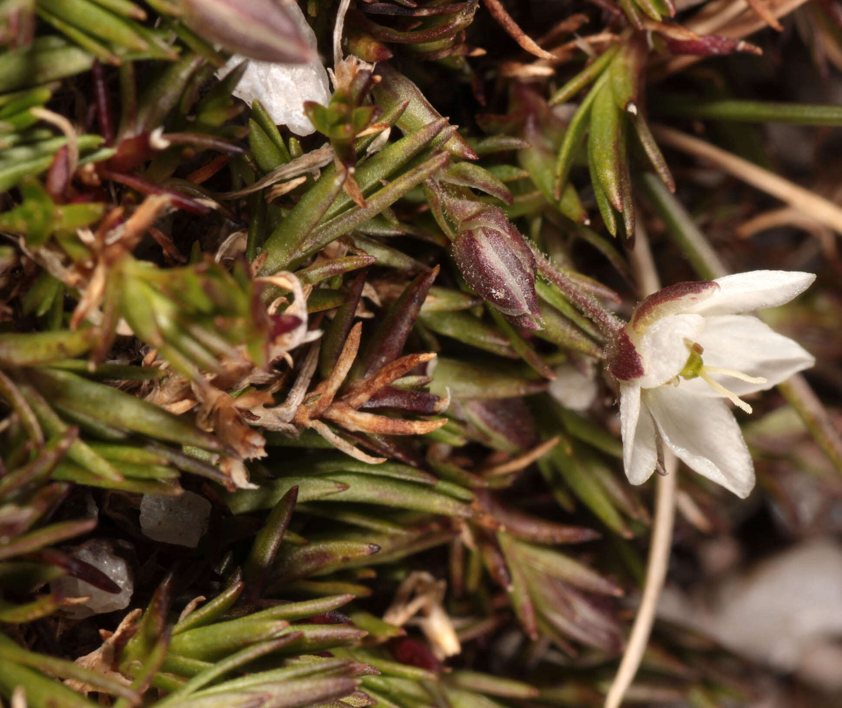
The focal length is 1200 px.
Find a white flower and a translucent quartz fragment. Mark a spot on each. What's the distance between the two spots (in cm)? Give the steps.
White flower: pixel (701, 371), depth ≈ 5.0 cm
Translucent quartz fragment: pixel (98, 596), depth ≈ 4.6 cm
Difference in the image plane ≈ 2.6 cm
Depth difference = 5.0 - 4.6 = 0.4 cm
Distance = sqrt(difference in the image plane^2 + depth difference^2) = sqrt(2.6^2 + 0.4^2) = 2.6 cm
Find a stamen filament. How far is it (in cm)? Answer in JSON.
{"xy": [736, 375], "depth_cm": 4.9}
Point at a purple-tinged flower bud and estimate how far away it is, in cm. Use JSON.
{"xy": [499, 266], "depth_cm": 4.7}
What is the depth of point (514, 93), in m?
0.056
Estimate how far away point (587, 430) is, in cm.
6.0
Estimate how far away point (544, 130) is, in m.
0.055
